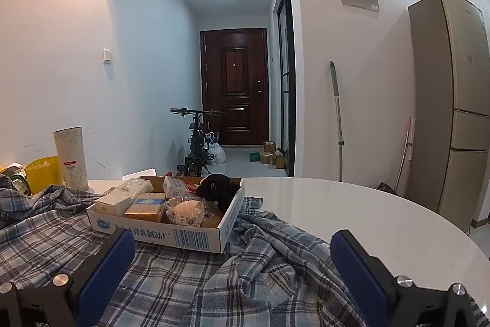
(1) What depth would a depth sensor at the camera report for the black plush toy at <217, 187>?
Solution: 0.387 m
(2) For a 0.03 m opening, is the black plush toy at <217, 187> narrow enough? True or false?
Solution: False
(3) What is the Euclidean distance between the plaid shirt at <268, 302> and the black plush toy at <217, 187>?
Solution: 0.216 m
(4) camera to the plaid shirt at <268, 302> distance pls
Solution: 0.206 m
